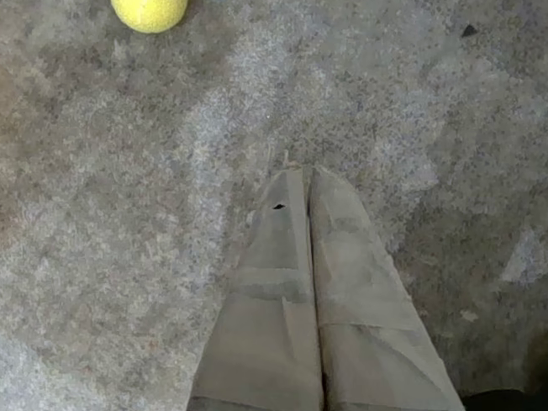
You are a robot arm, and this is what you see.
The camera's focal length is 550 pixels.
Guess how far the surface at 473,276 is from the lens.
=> about 21.9 in
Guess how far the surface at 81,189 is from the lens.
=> about 21.0 in
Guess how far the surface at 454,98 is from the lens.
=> about 20.8 in
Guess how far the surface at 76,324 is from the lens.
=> about 21.8 in
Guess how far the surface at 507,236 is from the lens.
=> about 21.7 in
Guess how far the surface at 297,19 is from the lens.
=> about 20.2 in
